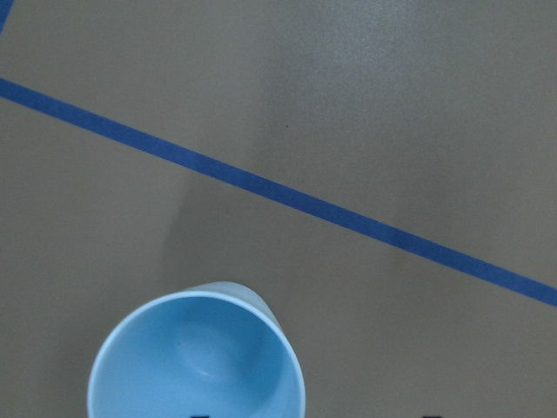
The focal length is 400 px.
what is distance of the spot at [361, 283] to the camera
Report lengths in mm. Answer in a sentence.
The estimated depth of the spot at [361, 283] from the camera is 226 millimeters.
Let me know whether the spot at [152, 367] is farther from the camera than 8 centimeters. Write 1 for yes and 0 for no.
1
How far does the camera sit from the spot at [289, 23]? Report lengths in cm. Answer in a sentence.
The distance from the camera to the spot at [289, 23] is 22.5 centimeters.
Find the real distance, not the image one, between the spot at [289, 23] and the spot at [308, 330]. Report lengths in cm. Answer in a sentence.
The distance separating the spot at [289, 23] and the spot at [308, 330] is roughly 17.2 centimeters.
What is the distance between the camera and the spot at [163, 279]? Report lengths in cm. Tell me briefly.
The spot at [163, 279] sits 22.4 centimeters from the camera.
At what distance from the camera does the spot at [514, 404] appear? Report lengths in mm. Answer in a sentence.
The spot at [514, 404] has a depth from the camera of 229 millimeters.
